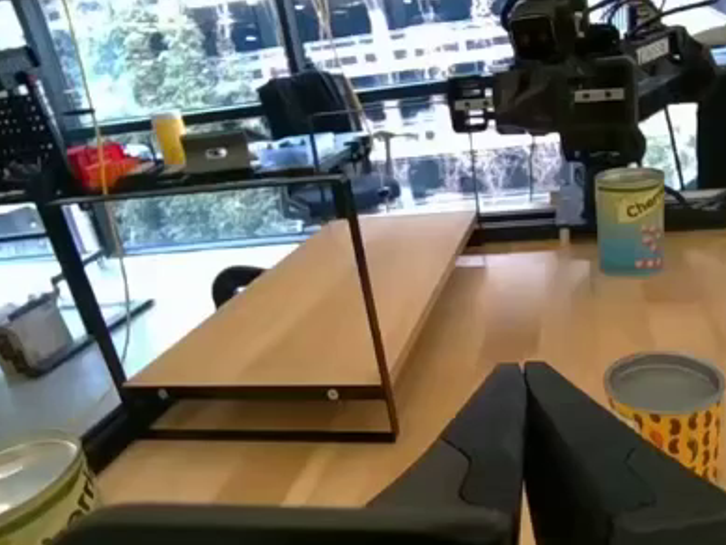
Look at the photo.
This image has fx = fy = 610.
pixel x=532, y=338 distance from viewpoint ... 20 in
closer one (pixel x=269, y=336, the yellow patterned label at x=665, y=422) ... The yellow patterned label at x=665, y=422
measured depth of pixel x=271, y=251 ... 147 in
range the yellow patterned label at x=665, y=422 to pixel x=258, y=497 ... 10 in
distance to pixel x=111, y=112 minus distance to pixel x=381, y=252 ... 121 in
pixel x=706, y=331 z distance from camera ... 18 in
pixel x=258, y=497 depth (from camera) ... 15 in
